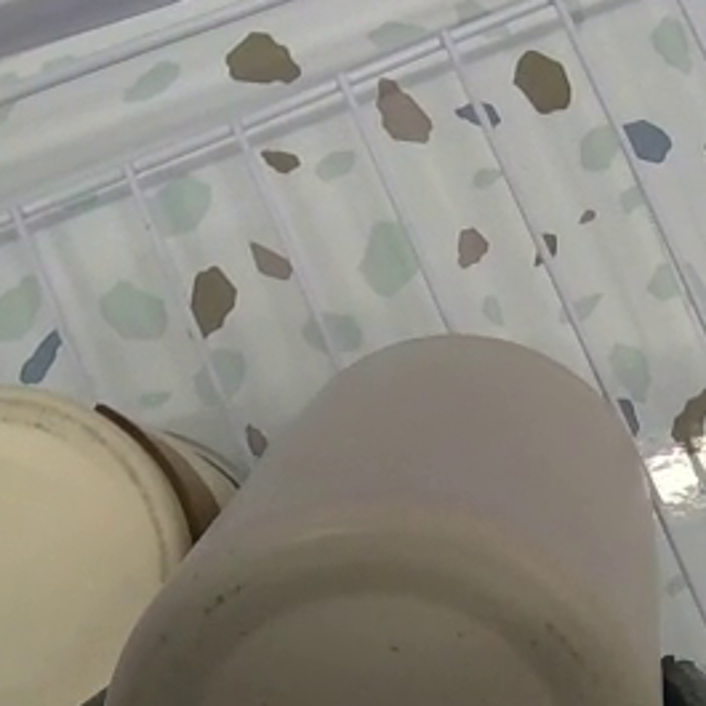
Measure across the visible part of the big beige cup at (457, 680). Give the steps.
Real span ≈ 5.9 cm
Edge pixels: (107, 696), (655, 672)
Apparent span = √((655 − 107)² + (696 − 672)²) = 549 px
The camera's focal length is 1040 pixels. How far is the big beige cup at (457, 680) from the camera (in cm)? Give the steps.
Depth = focal length × real span / apparent span = 1040 × 5.9 / 549 = 11.2 cm
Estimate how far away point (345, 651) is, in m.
0.11
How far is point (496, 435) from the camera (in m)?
0.14
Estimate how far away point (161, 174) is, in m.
0.28
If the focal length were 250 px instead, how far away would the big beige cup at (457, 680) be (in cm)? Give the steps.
Depth = focal length × real span / apparent span = 250 × 5.9 / 549 = 2.7 cm
